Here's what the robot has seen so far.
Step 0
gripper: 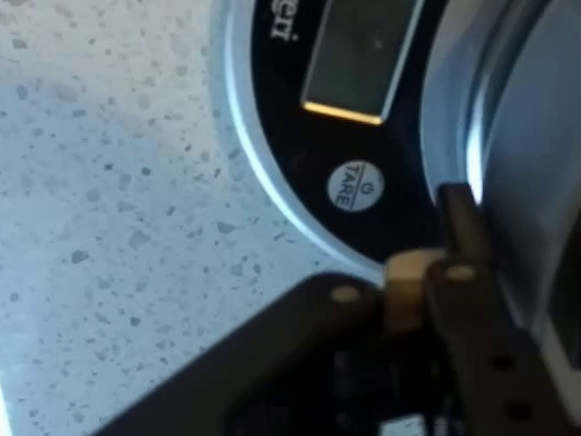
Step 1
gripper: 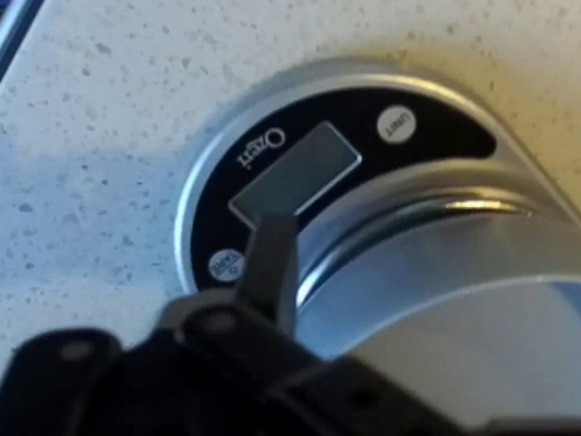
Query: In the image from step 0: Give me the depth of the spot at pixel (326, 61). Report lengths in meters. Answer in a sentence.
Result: That's 0.199 m.
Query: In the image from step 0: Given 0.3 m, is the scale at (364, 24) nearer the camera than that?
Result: yes
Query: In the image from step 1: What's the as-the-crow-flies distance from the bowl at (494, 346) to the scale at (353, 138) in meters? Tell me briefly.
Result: Somewhere around 0.112 m.
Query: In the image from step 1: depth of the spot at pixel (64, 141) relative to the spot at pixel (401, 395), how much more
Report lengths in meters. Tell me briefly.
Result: About 0.230 m further away.
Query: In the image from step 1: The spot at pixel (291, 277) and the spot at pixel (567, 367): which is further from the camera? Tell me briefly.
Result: The spot at pixel (567, 367).
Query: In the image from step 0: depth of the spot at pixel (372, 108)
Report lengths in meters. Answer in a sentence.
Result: It's roughly 0.207 m from the lens.
